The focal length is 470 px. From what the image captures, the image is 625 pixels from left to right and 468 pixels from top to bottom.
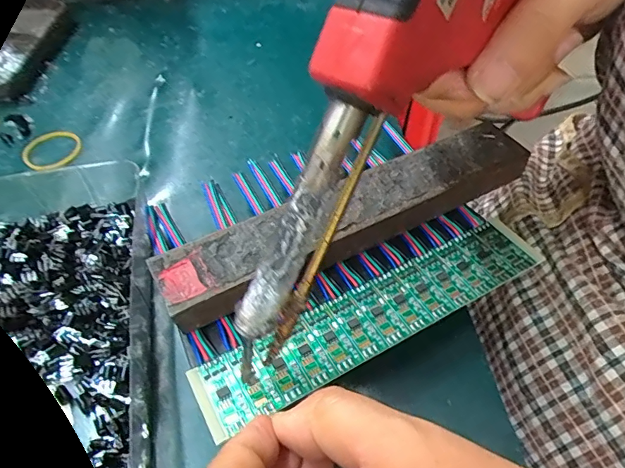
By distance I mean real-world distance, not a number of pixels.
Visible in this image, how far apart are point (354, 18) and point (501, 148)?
0.14m

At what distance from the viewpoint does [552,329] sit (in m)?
0.23

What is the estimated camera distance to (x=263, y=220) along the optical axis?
209 mm

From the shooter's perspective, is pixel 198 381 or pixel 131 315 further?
pixel 131 315

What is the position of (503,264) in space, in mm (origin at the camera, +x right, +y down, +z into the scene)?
(89, 14, 218)

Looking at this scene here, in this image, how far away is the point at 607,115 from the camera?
0.19 m

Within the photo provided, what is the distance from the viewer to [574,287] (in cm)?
21.8

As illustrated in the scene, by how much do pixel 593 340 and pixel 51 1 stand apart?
43.3 cm

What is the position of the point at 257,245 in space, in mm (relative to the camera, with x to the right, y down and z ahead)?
(-24, 5, 200)

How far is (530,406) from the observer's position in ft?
0.73

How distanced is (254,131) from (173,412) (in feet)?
0.58

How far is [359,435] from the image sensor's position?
135 mm

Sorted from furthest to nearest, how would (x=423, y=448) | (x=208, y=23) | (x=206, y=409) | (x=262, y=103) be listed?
(x=208, y=23)
(x=262, y=103)
(x=206, y=409)
(x=423, y=448)

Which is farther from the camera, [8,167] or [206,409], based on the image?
[8,167]

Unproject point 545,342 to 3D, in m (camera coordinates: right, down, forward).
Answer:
(0.113, 0.052, 0.226)

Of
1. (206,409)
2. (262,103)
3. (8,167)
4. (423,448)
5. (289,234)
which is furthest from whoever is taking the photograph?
(262,103)

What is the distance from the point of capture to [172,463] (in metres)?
0.18

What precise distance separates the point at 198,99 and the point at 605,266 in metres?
0.26

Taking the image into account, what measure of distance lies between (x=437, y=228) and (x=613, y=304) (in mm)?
82

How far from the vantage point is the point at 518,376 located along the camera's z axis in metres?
0.23

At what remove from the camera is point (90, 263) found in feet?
0.75

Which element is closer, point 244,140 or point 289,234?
point 289,234
